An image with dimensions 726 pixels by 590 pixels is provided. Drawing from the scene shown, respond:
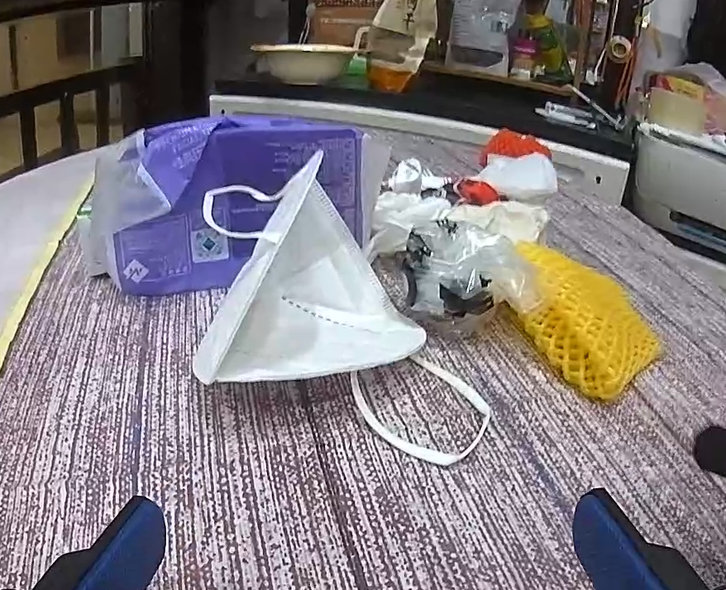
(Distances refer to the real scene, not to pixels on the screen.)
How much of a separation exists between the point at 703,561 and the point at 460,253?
18.2 cm

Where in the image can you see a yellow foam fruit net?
[588,319]

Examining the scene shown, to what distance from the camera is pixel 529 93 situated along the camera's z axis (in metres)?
0.88

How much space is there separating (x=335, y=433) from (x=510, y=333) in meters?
0.12

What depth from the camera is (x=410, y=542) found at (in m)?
0.16

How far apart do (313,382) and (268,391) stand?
2.1 centimetres

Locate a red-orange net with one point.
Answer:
(513, 146)

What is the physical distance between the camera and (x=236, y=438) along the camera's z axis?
0.19 meters

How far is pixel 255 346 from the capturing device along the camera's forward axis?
19.3 centimetres

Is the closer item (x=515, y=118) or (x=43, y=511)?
(x=43, y=511)

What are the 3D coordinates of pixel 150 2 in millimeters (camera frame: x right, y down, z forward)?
(-607, -866, 1205)

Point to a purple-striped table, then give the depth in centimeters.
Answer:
[284,584], 14.0 centimeters

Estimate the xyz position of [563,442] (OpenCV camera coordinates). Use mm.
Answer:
(88, 63, 202)

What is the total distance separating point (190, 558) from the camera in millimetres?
144

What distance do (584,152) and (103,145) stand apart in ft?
4.48

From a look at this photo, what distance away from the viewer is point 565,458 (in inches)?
7.65

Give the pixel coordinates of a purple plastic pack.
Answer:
[235, 203]

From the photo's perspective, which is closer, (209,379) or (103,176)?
(209,379)

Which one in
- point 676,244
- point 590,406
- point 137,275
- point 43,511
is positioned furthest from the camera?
point 676,244

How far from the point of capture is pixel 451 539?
15.9 centimetres

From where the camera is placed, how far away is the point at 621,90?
2.979 ft

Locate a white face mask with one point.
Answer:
(313, 295)
